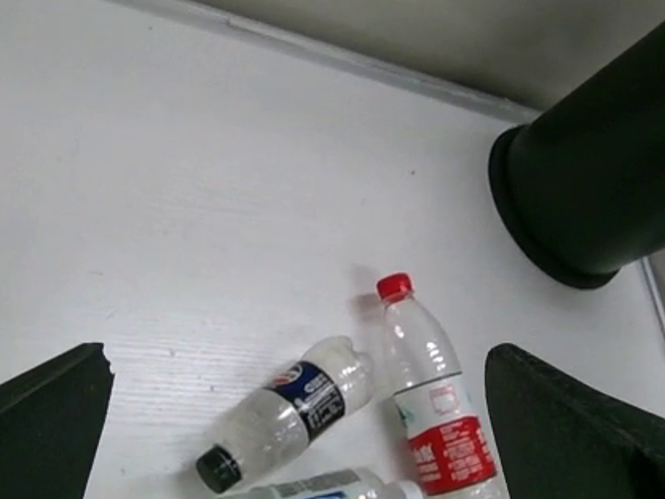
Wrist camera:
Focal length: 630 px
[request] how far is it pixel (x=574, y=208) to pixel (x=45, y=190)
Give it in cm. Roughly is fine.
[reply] About 53 centimetres, straight-line.
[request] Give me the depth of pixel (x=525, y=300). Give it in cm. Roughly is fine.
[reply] I'd say 70 centimetres.
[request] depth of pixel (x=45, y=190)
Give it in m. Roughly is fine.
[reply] Estimated at 0.47 metres.
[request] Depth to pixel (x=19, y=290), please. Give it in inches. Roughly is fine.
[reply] About 17 inches.
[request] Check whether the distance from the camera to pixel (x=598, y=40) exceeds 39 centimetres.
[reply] Yes
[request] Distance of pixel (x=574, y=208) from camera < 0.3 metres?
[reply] No
